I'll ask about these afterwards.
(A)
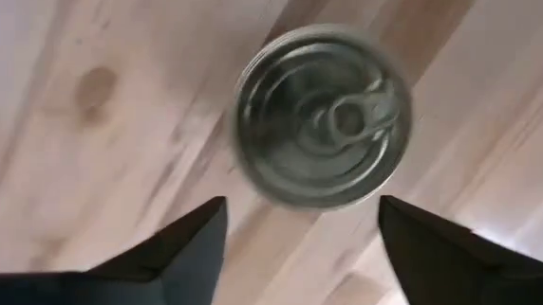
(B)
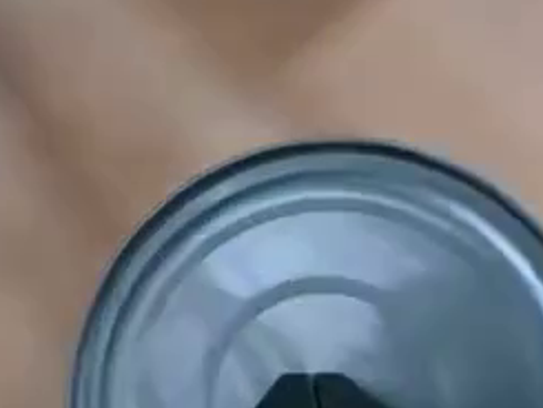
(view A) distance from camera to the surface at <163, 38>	164 mm.
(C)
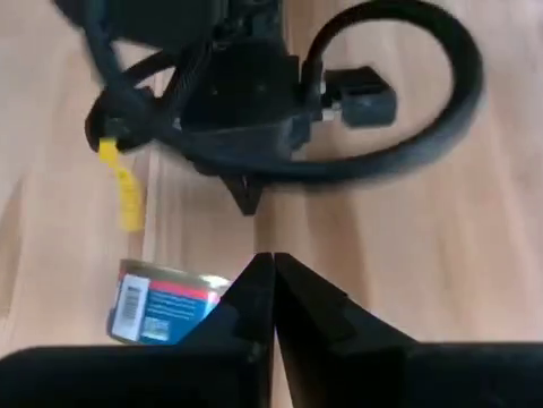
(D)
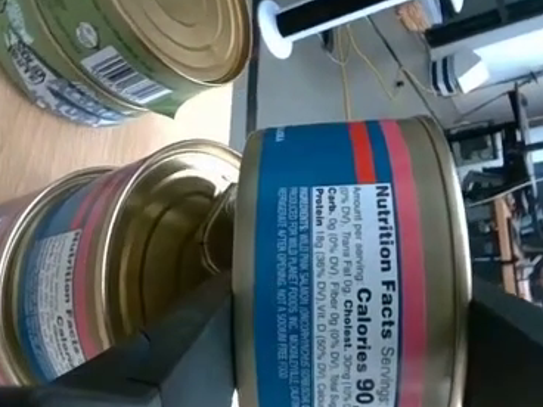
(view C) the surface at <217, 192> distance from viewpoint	299 mm.
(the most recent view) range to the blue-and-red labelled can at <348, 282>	88 mm.
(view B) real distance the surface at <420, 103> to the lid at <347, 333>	49 mm.
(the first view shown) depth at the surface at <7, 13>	156 mm.
